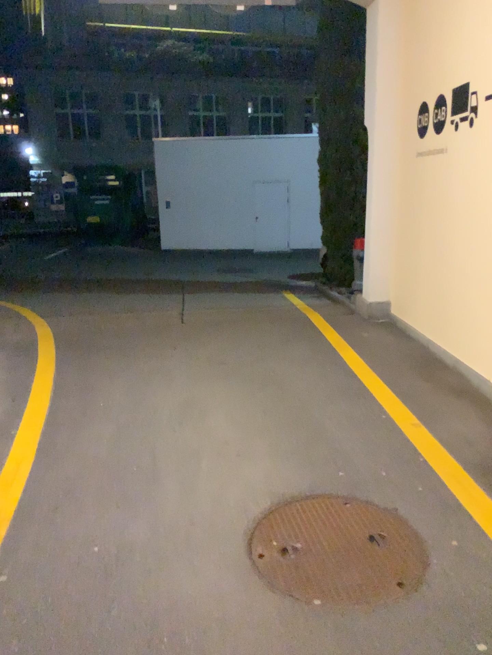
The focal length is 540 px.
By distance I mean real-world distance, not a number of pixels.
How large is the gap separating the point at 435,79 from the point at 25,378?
424 cm

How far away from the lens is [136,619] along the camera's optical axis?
1.92 meters

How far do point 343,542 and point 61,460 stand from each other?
166 centimetres

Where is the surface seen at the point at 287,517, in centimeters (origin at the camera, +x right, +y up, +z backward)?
(20, -91, -251)

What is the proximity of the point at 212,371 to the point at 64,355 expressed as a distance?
1451 mm

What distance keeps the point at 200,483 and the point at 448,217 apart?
307 centimetres

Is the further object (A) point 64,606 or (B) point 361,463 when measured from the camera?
(B) point 361,463

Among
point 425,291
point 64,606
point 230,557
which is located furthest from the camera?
point 425,291

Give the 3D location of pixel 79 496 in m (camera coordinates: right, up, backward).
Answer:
(-0.83, -0.88, -2.71)

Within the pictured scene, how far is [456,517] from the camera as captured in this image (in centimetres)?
248

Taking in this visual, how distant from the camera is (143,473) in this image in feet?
9.61

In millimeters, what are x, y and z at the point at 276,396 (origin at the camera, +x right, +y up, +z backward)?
(233, -561, -3969)

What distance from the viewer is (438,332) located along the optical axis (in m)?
4.72

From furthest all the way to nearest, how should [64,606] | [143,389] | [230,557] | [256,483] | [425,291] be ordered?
[425,291] > [143,389] > [256,483] > [230,557] > [64,606]

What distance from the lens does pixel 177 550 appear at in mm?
2295

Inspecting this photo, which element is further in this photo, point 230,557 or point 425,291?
point 425,291

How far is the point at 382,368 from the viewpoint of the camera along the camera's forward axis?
14.6 ft

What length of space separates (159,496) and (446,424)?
186cm

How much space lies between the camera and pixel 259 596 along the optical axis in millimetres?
2023

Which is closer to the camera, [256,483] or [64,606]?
[64,606]

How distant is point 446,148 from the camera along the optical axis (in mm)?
4449

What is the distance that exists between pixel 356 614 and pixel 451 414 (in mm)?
1968

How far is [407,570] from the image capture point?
2.14m
